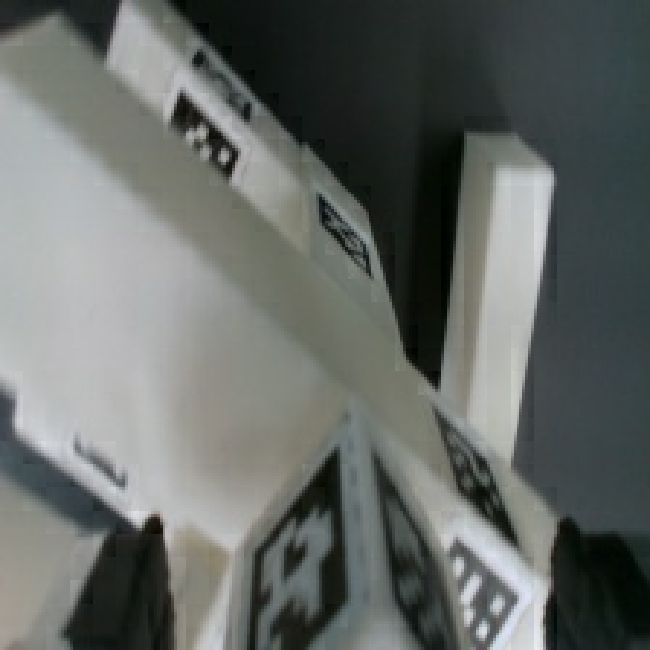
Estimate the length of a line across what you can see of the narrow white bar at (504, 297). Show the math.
Real span ≈ 3.3 cm
Opposite edges: (451, 292), (534, 301)
Span in the image = √((534 - 451)² + (301 - 292)²) = 83 px
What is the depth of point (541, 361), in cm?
20.8
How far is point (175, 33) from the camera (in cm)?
14.7
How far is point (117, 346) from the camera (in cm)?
8.0
